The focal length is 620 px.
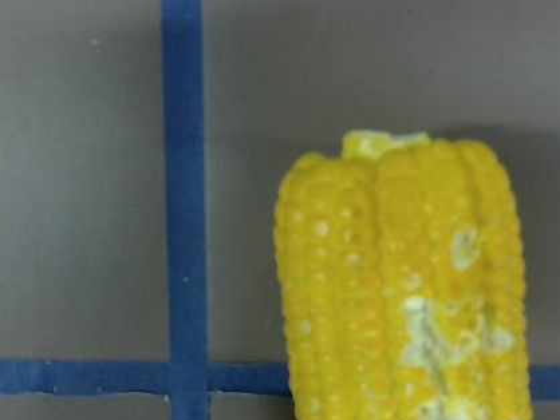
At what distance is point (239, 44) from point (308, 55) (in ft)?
0.06

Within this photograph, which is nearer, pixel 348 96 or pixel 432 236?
pixel 432 236

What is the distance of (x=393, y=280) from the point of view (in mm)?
112

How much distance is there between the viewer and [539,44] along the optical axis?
0.15 metres

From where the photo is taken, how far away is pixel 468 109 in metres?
0.15

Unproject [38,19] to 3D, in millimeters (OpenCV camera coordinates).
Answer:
(-59, -47, 159)

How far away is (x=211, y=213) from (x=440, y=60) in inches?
2.70

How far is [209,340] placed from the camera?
6.41 inches

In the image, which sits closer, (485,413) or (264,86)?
(485,413)

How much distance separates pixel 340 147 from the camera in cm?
15.6

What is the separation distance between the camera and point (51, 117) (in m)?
0.16

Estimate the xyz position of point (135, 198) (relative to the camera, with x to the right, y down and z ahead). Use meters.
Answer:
(-0.037, -0.003, 0.161)

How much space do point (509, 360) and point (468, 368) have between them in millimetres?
10

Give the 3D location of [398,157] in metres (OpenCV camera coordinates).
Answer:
(0.022, -0.010, 0.116)

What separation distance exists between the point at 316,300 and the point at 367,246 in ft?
0.05

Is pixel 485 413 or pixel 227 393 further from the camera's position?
pixel 227 393

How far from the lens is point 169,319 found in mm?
163

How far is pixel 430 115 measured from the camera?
15.4 centimetres

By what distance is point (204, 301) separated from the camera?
16.2 cm

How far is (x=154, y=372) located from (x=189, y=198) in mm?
47

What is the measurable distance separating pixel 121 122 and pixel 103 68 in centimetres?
1.4
